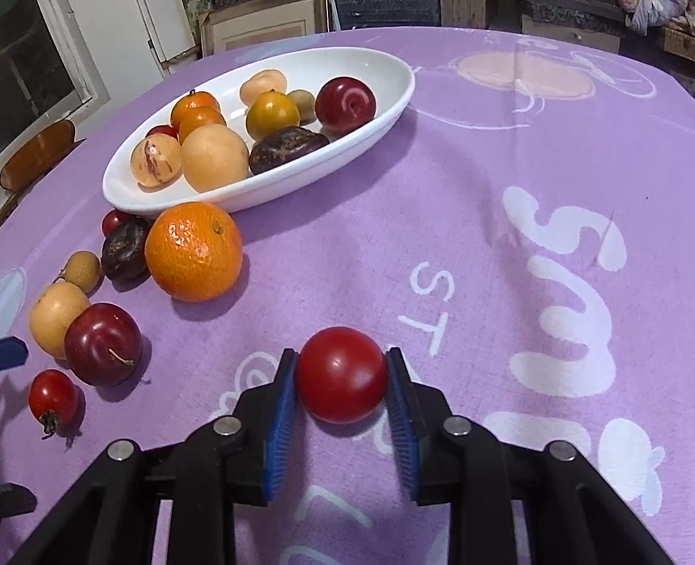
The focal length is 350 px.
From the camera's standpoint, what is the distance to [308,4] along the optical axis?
99.0cm

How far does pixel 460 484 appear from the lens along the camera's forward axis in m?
0.064

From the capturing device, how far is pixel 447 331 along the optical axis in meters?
0.139

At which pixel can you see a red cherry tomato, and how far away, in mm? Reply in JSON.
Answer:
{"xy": [342, 375], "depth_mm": 107}

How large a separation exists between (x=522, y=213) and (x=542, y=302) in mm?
58

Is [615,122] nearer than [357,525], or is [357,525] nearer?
[357,525]

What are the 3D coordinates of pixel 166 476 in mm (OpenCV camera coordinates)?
(-41, 45, 65)

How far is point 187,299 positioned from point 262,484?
110 mm

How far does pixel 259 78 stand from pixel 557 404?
1.045 feet

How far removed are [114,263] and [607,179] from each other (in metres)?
0.313

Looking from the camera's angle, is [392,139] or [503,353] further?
[392,139]

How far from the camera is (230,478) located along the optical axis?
0.066m

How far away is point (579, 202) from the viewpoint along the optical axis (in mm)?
169

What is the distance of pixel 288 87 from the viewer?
0.312 meters

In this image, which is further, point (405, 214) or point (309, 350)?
point (405, 214)

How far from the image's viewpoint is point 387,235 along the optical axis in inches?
6.95

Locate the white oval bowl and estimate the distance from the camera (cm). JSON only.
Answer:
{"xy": [392, 110], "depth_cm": 18.3}

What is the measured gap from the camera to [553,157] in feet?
0.647

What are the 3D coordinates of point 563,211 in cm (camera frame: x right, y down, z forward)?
(12.0, -3.9, 16.7)

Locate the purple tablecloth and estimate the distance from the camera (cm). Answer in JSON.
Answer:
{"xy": [547, 170], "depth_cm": 19.0}
